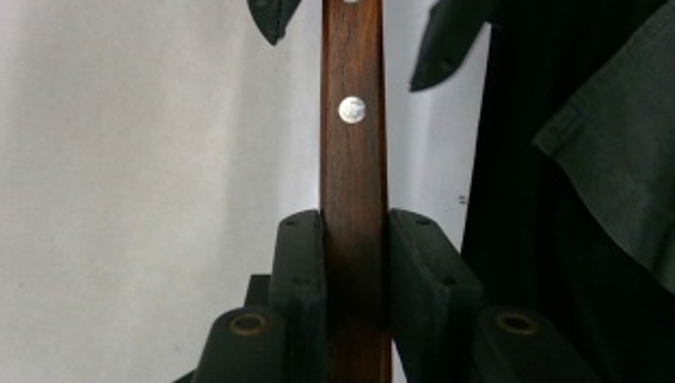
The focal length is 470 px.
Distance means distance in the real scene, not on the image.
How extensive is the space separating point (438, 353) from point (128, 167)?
0.411ft

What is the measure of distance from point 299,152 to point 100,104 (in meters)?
0.069

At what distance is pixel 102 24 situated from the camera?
0.158 metres

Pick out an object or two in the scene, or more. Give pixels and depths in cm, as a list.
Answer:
- wooden knife handle (351, 174): 8.9 cm

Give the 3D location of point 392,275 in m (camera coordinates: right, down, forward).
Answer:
(0.010, 0.016, 0.087)

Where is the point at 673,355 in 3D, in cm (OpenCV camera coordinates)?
(14.4, 7.1, 20.3)

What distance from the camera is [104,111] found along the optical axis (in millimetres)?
156

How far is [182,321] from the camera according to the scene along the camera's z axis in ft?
0.500

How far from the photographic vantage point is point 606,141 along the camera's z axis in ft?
0.714

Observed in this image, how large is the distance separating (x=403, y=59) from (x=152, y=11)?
0.284 ft

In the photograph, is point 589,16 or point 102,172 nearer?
point 102,172

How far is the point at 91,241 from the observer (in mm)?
153

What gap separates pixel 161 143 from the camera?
6.16 inches

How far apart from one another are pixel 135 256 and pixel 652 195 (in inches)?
8.62

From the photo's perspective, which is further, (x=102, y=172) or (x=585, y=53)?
(x=585, y=53)

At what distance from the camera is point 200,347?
152 millimetres

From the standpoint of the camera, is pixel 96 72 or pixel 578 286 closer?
pixel 96 72

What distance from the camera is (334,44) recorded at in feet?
0.295
